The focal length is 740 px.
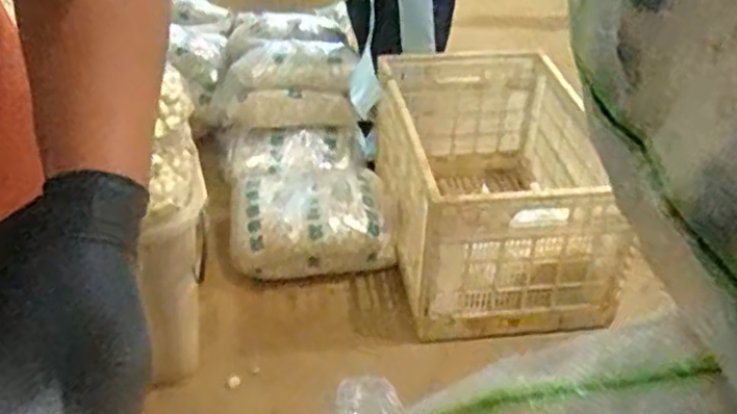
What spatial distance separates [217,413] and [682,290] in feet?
3.82

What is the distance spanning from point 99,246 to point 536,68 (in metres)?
1.37

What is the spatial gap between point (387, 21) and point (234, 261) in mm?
589

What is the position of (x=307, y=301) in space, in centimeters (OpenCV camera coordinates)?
(-11.8, 18.2, 143.0)

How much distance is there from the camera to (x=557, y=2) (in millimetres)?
2649

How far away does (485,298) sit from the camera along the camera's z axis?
1331 mm

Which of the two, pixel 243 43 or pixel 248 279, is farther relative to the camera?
pixel 243 43

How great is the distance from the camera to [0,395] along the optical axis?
1.111ft

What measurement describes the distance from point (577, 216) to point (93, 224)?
98.4cm

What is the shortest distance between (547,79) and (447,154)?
0.30m

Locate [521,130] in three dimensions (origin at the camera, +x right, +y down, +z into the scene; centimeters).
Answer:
(35.5, -17.8, 172.6)

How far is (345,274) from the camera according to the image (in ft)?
4.77

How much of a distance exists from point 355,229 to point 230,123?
1.474ft

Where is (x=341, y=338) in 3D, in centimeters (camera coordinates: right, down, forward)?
(-5.0, 24.6, 138.3)

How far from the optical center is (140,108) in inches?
16.32

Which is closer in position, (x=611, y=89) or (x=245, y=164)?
(x=611, y=89)

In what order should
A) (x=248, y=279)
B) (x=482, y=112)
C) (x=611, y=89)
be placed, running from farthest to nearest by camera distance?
(x=482, y=112) → (x=248, y=279) → (x=611, y=89)

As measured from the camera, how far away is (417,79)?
1.61m

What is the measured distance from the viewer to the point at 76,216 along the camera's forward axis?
35.8 cm

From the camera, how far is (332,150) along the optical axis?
160.5 centimetres

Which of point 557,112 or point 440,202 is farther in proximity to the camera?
point 557,112

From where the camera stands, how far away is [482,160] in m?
1.85

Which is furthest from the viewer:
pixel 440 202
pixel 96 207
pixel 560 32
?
pixel 560 32
